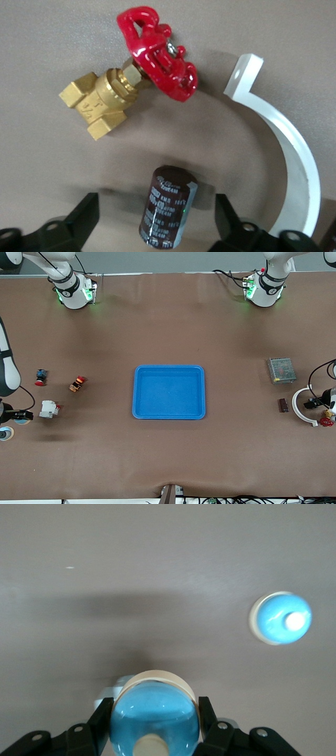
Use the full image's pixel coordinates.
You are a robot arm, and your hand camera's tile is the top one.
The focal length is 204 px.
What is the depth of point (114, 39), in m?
0.127
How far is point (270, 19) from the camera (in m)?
0.122
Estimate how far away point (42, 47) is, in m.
0.129
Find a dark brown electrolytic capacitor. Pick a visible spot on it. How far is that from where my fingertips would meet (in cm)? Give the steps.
Where the fingertips would meet: at (156, 205), depth ≈ 16.4 cm
Dark brown electrolytic capacitor: at (168, 212), depth ≈ 12.3 cm
Ahead = object depth − fingertip depth = 12.3 − 16.4 = -4.1 cm
Right of the fingertips ≈ 0.9 cm
Down from the fingertips ≈ -1.1 cm
Total distance = √(ahead² + right² + down²) = √((-4.1)² + 0.9² + (-1.1)²) = 4.3 cm
